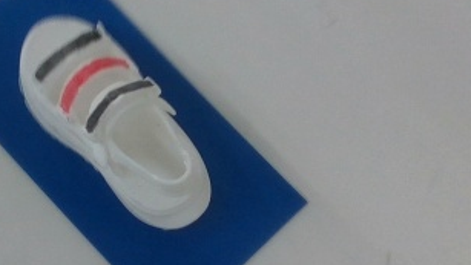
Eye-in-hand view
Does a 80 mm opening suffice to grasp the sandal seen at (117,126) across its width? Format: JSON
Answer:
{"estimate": true}
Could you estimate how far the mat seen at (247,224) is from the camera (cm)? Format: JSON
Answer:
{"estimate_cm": 37}
